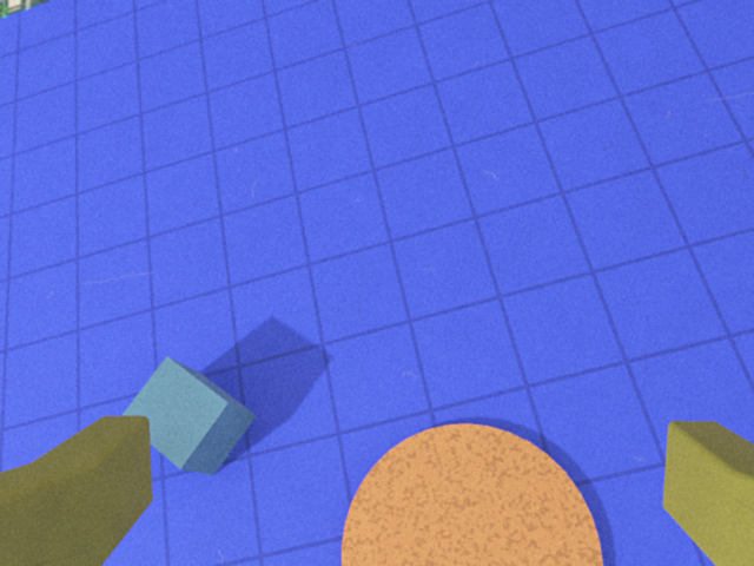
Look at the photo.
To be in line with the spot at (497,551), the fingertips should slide 1.5 inches to the right.
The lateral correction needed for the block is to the left.
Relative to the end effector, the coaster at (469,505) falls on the right.
